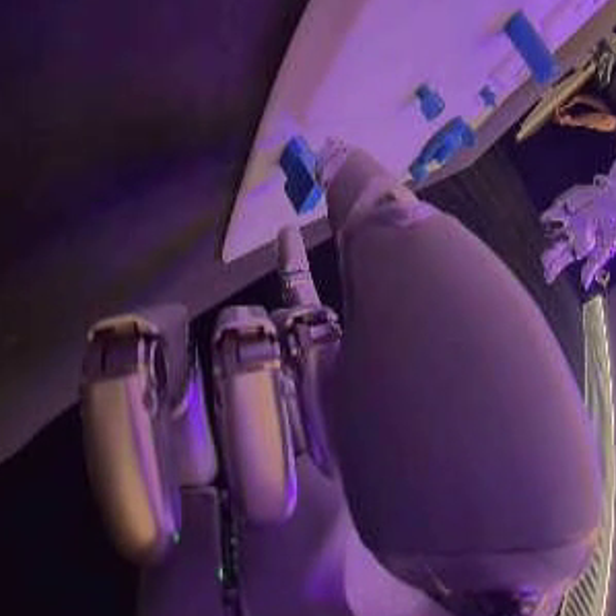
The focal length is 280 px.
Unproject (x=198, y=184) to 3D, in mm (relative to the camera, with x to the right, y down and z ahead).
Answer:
(-53, -45, 122)

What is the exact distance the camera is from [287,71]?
0.09 metres

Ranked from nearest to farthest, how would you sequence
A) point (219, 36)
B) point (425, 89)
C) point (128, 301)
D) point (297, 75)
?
point (219, 36), point (297, 75), point (425, 89), point (128, 301)

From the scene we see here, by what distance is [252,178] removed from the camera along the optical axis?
0.13 m

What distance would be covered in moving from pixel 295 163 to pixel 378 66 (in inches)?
1.99

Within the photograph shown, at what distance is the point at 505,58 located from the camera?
15.9 centimetres

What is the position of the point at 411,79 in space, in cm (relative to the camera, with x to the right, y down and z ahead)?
(4.6, -8.9, 10.9)

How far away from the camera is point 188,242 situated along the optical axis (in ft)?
0.51

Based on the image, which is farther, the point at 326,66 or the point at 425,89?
the point at 425,89

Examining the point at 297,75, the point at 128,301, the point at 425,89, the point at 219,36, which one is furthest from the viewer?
the point at 128,301

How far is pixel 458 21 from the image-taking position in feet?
0.27

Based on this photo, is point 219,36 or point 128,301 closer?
point 219,36

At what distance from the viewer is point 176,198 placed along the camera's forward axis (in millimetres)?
120

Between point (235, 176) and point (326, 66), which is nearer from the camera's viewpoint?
point (326, 66)

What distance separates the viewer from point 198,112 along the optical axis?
9.0 cm

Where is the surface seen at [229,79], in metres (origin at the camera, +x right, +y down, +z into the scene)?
(-0.031, -0.064, 0.086)

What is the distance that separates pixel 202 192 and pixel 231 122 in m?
0.04

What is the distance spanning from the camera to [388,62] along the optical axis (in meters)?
0.09

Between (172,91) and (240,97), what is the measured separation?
2.8cm

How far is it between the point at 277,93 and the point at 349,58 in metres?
0.03

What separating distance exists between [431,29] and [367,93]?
0.04 metres

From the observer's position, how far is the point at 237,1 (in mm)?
62

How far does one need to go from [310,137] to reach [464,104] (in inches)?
7.84
